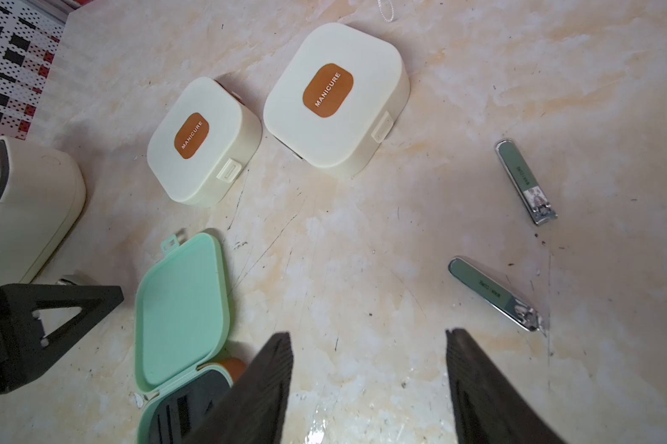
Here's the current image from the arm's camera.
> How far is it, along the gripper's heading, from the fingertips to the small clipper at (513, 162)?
5 inches
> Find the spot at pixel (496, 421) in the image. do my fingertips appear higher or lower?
higher
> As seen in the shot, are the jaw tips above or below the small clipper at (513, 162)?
below
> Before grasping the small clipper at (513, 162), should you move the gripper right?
yes
